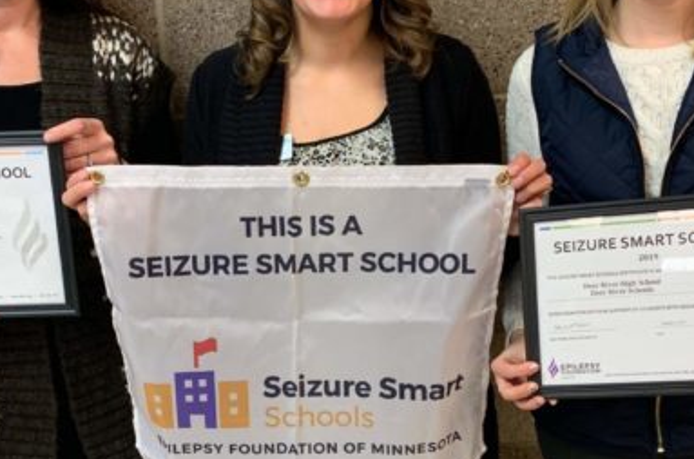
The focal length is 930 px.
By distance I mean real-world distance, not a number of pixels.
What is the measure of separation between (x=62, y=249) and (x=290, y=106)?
1.36 feet

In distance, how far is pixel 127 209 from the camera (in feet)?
4.26

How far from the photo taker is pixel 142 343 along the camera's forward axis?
1.37 m

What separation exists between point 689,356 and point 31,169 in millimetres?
961

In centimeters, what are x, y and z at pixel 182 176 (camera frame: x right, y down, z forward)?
(-23, -7, 129)

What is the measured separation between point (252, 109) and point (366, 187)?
0.91 ft

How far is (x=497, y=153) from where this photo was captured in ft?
4.97

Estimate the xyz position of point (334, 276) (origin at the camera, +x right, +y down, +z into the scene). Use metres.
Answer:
(-0.02, 0.07, 1.32)

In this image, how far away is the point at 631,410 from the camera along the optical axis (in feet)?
4.47

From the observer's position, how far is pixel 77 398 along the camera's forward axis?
4.94ft

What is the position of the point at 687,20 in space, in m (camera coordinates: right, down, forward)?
(0.49, -0.30, 1.34)

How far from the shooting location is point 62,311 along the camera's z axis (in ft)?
4.61

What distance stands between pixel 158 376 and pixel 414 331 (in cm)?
38

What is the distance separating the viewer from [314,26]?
4.84 ft

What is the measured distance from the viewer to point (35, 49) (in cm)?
151

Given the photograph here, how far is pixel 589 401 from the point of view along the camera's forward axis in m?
1.39

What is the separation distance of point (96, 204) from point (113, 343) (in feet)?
1.14

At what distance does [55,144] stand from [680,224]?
87cm
